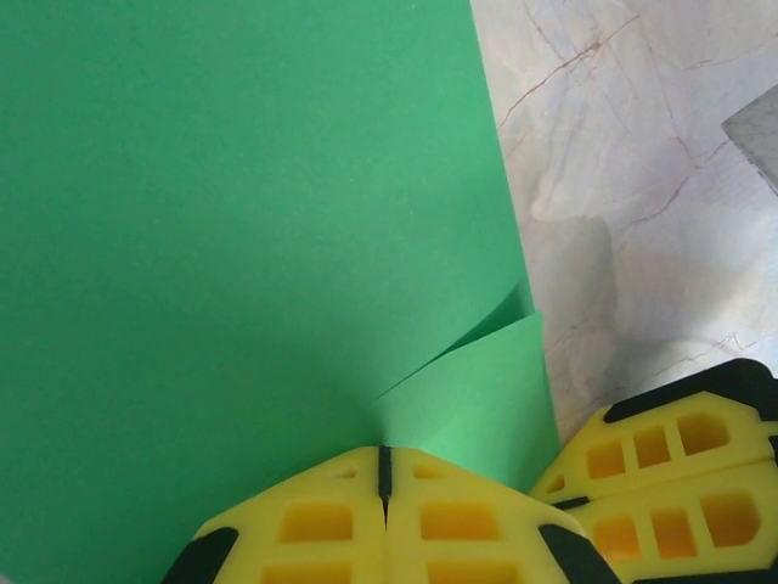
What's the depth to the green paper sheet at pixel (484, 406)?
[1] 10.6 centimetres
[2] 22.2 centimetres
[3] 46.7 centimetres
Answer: [1] 10.6 centimetres
